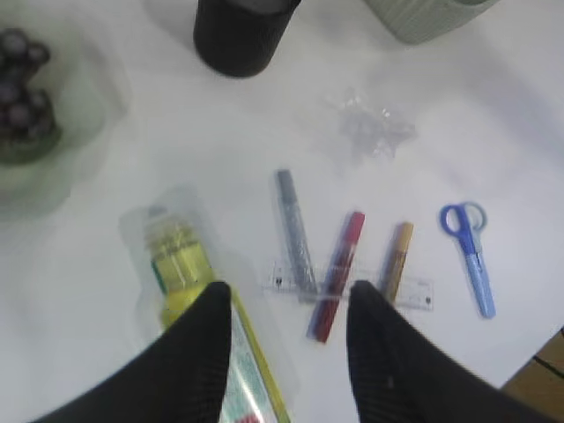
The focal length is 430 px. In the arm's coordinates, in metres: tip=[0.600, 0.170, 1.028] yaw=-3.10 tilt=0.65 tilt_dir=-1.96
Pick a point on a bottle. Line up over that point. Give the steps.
Bottle: pixel (181, 265)
Spot straight below the gripper: (192, 297)
Offset right in the image: about -0.014 m
Offset up in the image: about 0.024 m
Image right, in the arm's axes = (cos(yaw), sin(yaw)) = (cos(-3.10), sin(-3.10)) = (-0.999, -0.042)
Image up, in the arm's axes = (-sin(yaw), cos(yaw)) = (0.042, -0.999)
Move = offset right * image right + offset up * image up = -0.014 * (-0.999, -0.042) + 0.024 * (0.042, -0.999) = (0.015, -0.023) m
Goal = tip + move = (0.600, 0.170) + (0.015, -0.023) = (0.615, 0.147) m
Length of the move = sqrt(0.015^2 + (-0.023)^2) = 0.027 m
Lined up already (within 0.02 m)? 0.027 >= 0.02, so no
